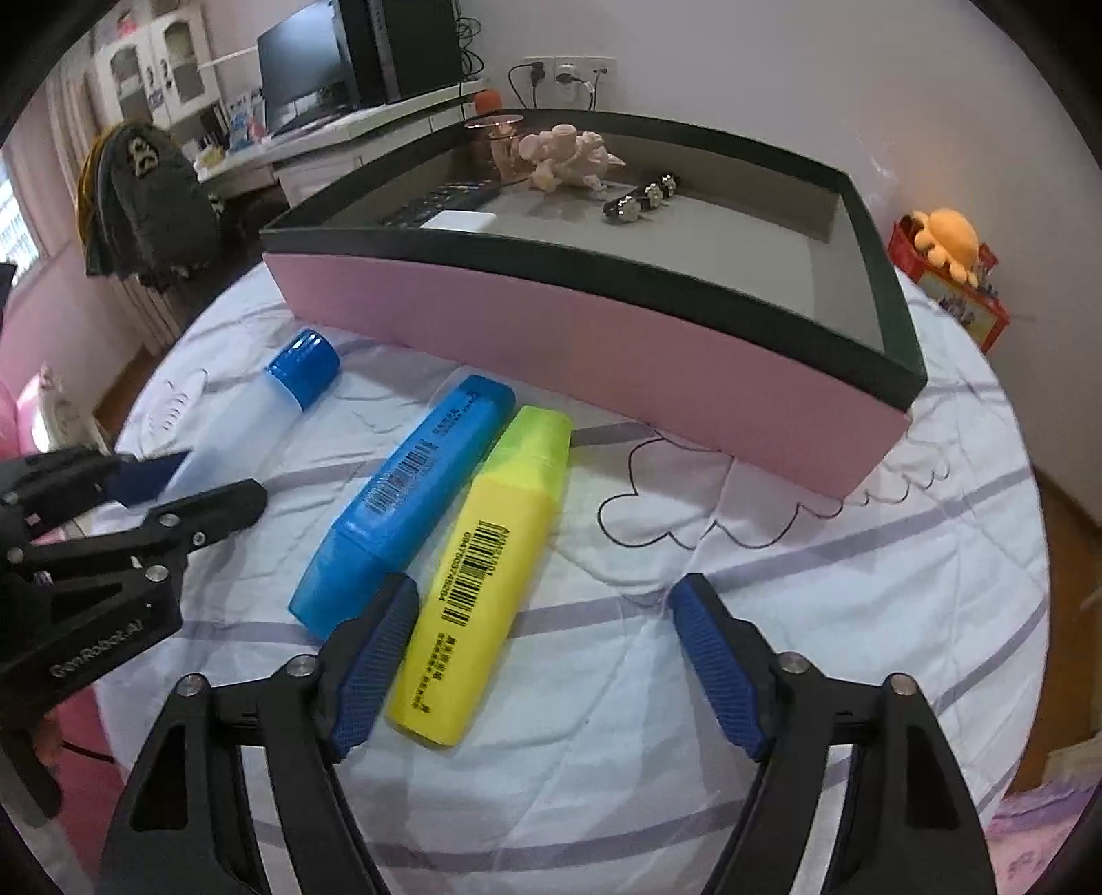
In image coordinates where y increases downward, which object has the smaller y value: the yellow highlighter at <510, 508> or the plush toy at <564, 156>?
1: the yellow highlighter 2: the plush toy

2

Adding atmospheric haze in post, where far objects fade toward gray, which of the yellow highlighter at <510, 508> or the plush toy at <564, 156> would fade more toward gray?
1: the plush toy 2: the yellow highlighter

1

